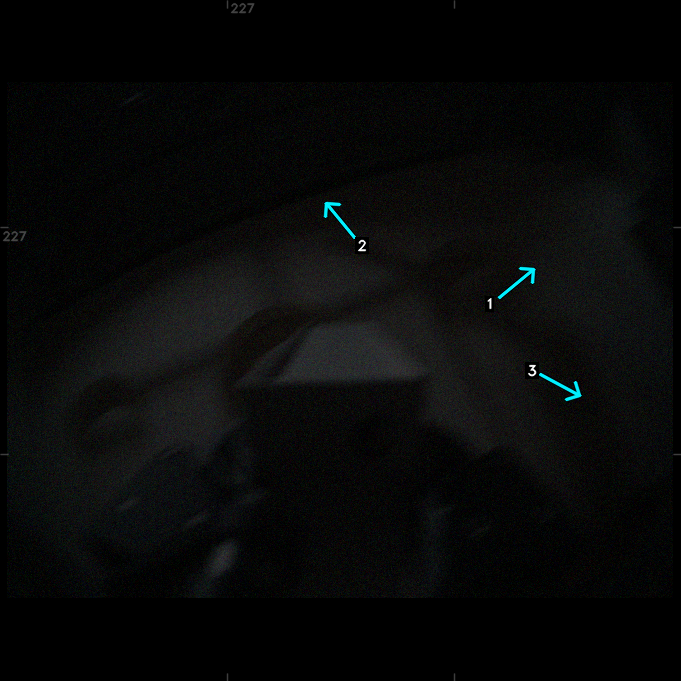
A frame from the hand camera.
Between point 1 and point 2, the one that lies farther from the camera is point 2.
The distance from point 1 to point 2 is one hundred fifty-one centimetres.
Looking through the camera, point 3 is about one hundred thirty-six centimetres away.
